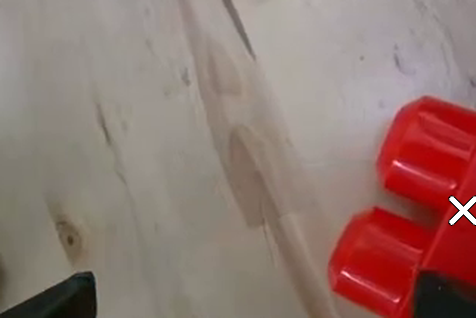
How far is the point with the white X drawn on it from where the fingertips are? 4.9 centimetres
